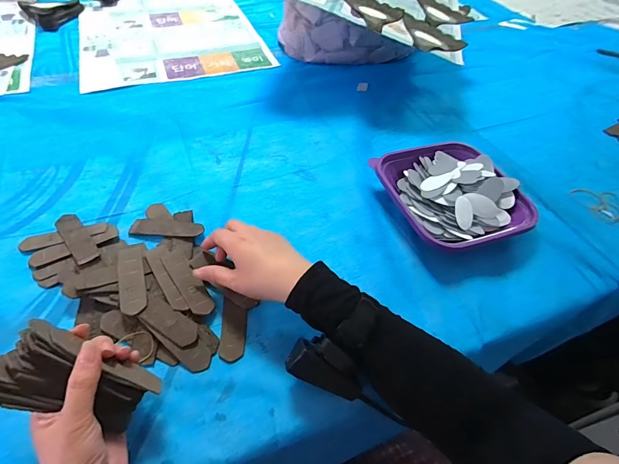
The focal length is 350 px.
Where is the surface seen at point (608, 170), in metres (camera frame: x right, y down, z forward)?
(0.514, -0.106, 0.604)

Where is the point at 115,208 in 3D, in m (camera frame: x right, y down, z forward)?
(-0.261, -0.031, 0.473)

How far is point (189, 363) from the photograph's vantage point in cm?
35.1

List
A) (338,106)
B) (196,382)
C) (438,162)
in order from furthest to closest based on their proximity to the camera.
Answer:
(338,106) → (438,162) → (196,382)

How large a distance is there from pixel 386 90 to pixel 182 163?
1.382 ft

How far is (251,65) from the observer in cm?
72.7

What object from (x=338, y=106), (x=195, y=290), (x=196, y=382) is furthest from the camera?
(x=338, y=106)

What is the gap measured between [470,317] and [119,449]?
36.8cm

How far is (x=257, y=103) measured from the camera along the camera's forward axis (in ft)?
2.108

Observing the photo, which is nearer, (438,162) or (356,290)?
(356,290)

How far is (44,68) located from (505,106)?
89.1 centimetres

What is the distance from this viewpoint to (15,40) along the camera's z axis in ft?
2.406

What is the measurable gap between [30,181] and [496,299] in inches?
25.01

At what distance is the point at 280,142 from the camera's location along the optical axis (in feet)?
1.904

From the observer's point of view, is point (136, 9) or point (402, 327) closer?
point (402, 327)

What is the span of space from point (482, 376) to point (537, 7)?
1.158m

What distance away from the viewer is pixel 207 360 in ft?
1.163

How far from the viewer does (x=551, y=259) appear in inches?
18.44

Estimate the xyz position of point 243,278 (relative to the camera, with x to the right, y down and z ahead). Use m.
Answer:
(-0.066, 0.047, 0.351)

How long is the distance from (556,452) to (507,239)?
0.832ft

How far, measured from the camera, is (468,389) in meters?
0.339

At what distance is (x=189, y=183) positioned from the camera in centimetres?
49.5

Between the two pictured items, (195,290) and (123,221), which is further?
(123,221)
